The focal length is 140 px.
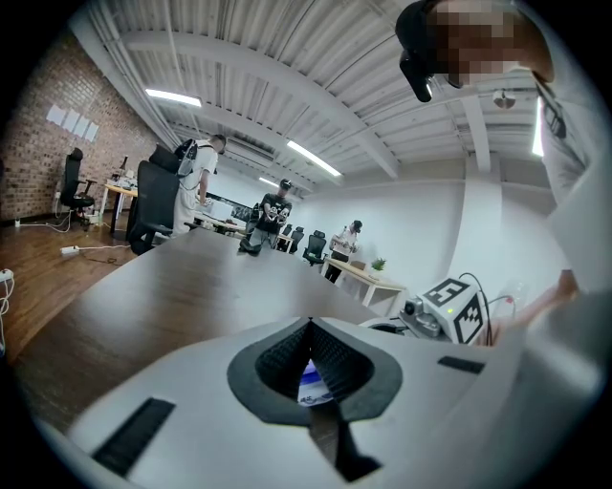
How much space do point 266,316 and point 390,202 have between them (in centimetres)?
294.2

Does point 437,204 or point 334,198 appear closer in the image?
point 437,204

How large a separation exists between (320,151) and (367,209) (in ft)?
5.607

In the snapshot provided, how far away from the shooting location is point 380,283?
59.14 inches

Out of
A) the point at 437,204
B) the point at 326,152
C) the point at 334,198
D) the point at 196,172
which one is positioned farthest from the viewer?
the point at 334,198

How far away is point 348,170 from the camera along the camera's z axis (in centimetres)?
340.3

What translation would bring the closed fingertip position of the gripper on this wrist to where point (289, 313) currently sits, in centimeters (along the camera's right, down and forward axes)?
(-5.1, 11.9, 22.8)

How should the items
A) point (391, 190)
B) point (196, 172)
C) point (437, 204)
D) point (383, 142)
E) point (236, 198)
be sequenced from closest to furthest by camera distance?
point (196, 172)
point (437, 204)
point (383, 142)
point (391, 190)
point (236, 198)

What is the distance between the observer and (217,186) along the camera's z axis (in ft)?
15.069

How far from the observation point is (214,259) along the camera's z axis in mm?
480

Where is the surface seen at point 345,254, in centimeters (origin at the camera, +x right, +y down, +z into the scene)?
(76.1, 19.2, 276.4)

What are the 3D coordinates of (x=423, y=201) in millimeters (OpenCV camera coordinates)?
(1929, -711, 1969)

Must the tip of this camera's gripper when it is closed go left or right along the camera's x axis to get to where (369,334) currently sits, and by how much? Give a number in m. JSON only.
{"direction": "right", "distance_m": 0.031}

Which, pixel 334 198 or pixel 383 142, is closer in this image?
pixel 383 142

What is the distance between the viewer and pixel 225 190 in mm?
4722

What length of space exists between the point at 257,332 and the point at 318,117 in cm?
296.3

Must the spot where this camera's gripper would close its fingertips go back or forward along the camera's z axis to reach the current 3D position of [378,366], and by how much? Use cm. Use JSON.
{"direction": "back", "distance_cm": 5.3}

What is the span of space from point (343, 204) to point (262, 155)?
2544 millimetres

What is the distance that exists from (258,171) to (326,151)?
305.0cm

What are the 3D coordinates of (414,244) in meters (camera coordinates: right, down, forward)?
(1.721, -0.012, 2.001)

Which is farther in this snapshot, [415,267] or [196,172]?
[415,267]

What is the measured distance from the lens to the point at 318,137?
2525 millimetres

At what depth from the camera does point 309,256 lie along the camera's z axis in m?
3.579

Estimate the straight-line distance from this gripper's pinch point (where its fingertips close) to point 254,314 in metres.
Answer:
0.231

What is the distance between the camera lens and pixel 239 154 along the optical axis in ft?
11.627

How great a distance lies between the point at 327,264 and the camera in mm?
2247

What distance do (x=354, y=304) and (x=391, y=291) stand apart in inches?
78.17
